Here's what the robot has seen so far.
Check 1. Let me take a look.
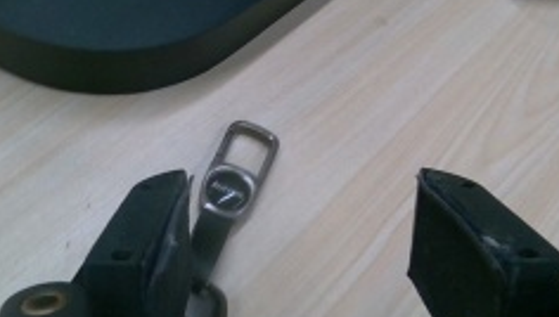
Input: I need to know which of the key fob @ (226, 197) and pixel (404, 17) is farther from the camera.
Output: Pixel (404, 17)
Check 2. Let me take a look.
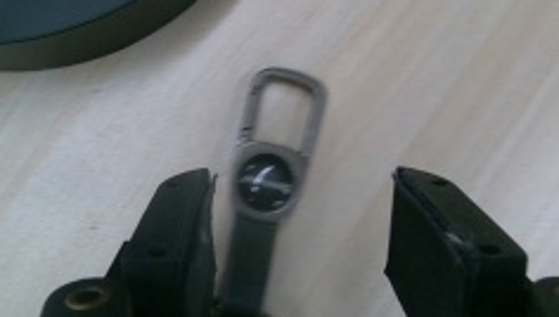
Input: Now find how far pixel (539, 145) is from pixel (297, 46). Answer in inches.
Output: 3.1 inches
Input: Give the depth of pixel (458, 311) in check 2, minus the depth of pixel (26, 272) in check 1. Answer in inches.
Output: -3.5 inches
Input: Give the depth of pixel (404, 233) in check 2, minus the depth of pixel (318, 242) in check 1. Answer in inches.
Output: -3.9 inches
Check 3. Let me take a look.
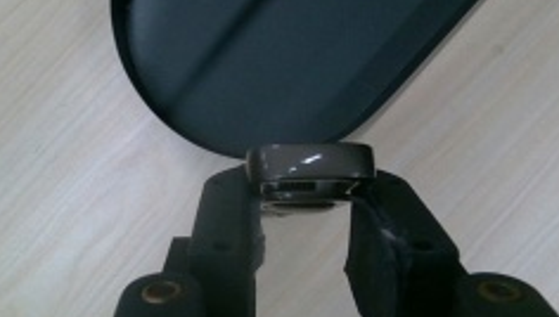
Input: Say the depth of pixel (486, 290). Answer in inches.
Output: 2.8 inches
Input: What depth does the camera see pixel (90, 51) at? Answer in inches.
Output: 11.0 inches
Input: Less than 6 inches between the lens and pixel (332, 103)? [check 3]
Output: No
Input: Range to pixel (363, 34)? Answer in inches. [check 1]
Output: 9.6 inches
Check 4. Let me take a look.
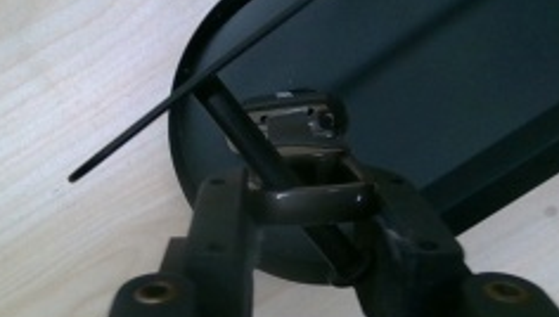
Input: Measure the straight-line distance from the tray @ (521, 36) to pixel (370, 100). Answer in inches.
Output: 3.2 inches
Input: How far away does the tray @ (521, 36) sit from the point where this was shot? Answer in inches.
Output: 10.3 inches
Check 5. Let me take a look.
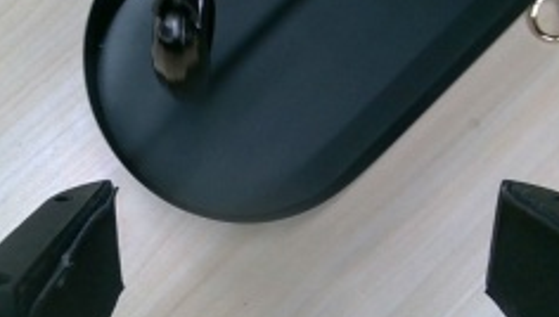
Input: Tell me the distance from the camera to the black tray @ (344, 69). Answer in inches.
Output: 11.0 inches
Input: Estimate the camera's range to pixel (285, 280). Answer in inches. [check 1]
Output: 7.3 inches
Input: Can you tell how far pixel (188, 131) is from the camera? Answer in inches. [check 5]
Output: 10.4 inches
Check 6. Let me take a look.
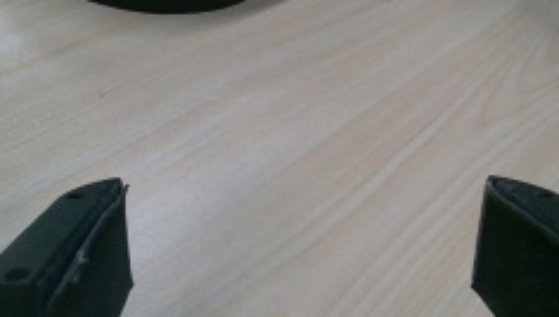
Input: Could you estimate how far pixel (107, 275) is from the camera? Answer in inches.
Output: 3.4 inches
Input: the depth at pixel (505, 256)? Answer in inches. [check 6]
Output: 3.5 inches
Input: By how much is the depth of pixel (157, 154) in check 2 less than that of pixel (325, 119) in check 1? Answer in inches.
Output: 3.0 inches
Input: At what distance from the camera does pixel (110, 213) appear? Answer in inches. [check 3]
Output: 11.1 inches
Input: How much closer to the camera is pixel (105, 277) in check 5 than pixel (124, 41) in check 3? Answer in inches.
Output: 7.1 inches
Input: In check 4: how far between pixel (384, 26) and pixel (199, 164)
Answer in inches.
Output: 4.5 inches
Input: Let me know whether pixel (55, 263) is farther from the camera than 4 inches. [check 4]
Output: Yes
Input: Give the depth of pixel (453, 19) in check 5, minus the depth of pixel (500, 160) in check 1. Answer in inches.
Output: 2.2 inches
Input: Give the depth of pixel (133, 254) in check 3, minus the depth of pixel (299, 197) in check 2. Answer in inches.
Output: 5.5 inches
